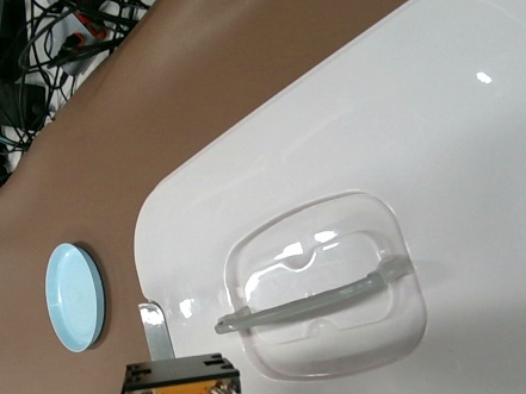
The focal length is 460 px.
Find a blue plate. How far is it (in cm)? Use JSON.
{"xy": [74, 280], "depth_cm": 76.3}
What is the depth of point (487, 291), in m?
0.199
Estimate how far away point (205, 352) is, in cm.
33.5
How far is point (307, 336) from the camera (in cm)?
27.2
